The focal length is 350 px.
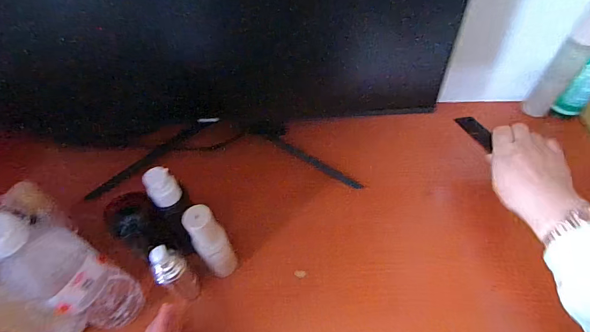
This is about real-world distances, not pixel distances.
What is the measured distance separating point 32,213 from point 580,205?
0.590m

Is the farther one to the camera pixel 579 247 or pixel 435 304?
pixel 435 304

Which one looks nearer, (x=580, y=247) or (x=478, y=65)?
(x=580, y=247)

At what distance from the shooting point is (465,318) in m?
0.530

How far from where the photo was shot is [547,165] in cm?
41.6

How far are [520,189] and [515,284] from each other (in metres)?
0.166

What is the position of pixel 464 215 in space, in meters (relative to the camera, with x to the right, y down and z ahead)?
(0.259, 0.076, 0.539)

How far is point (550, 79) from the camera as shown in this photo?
554 mm

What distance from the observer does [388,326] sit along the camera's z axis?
579mm

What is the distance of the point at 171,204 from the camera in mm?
394

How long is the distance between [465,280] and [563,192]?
21.4cm

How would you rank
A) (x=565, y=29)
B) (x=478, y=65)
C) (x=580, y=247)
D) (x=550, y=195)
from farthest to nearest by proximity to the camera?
(x=478, y=65) > (x=565, y=29) > (x=550, y=195) > (x=580, y=247)

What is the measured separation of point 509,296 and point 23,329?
0.599 m

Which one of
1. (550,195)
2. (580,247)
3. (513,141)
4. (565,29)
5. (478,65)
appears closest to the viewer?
(580,247)

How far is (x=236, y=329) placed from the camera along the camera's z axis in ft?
1.906

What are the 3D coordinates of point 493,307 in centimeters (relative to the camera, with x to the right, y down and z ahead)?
(28.7, 20.4, 51.0)

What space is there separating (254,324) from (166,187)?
0.328 m

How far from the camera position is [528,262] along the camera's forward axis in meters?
0.480

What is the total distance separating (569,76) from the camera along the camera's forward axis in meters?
0.537

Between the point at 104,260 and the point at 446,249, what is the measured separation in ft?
1.569

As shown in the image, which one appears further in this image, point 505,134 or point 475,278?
point 475,278

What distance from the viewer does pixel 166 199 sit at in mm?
387

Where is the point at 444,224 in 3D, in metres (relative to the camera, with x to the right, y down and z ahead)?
(0.237, 0.092, 0.556)
